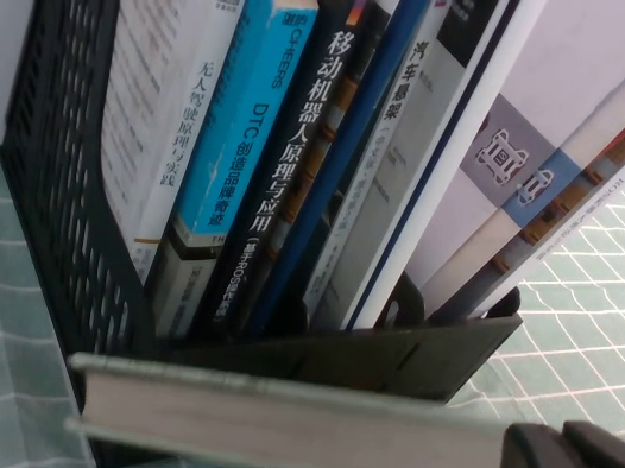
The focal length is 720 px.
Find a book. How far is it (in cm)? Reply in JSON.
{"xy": [273, 29], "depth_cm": 25.0}
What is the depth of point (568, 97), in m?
0.378
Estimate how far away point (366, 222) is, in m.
0.335
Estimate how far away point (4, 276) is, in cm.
42.2
